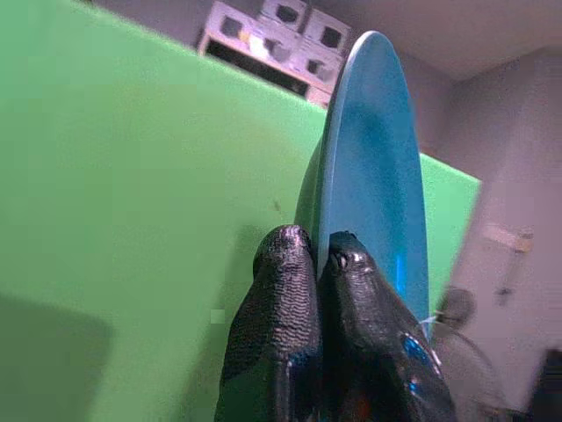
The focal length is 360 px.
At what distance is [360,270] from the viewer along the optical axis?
0.244 feet

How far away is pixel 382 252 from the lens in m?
0.225

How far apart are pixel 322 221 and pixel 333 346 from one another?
0.098 ft

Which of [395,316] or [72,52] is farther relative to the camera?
[72,52]

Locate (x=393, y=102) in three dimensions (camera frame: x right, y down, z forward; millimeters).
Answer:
(61, -60, 198)

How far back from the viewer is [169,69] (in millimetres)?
359

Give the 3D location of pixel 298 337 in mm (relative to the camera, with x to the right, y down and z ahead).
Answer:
(2, 21, 60)

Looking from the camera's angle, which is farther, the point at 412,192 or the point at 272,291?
the point at 412,192

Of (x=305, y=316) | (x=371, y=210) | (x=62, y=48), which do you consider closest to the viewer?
(x=305, y=316)

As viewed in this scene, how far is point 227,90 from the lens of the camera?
14.85 inches

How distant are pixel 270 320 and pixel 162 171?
334 millimetres

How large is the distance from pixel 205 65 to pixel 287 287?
13.90 inches

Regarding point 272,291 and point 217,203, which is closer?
point 272,291

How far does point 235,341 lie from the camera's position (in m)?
0.065

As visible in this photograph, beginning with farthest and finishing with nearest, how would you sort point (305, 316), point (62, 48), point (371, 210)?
1. point (62, 48)
2. point (371, 210)
3. point (305, 316)

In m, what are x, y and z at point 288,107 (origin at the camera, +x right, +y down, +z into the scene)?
(0.005, -0.114, 0.396)

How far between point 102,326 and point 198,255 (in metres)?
0.121

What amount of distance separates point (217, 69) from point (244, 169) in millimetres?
108

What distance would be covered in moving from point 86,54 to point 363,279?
0.373m

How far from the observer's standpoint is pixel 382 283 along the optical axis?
0.239 ft

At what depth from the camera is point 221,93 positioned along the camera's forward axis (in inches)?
14.78

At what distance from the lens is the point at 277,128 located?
0.395 m

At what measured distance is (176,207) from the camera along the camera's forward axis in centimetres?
37.4
